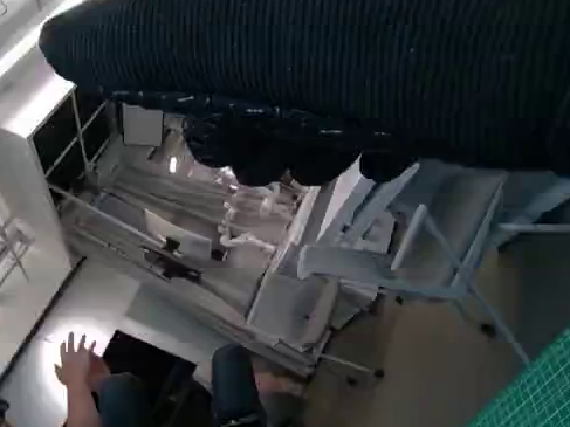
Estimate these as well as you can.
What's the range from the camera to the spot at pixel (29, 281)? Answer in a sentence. Judging by eye, the spot at pixel (29, 281) is 404 centimetres from the camera.
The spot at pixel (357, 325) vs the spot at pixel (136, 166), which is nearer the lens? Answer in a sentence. Looking at the spot at pixel (357, 325) and the spot at pixel (136, 166), the camera sits closer to the spot at pixel (357, 325).
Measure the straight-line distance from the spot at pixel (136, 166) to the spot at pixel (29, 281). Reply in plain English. Straight-line distance, the spot at pixel (136, 166) to the spot at pixel (29, 281): 152 centimetres.
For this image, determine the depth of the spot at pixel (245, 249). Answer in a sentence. The spot at pixel (245, 249) appears at a camera distance of 460 centimetres.
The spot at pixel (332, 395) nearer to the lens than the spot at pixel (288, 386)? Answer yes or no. yes
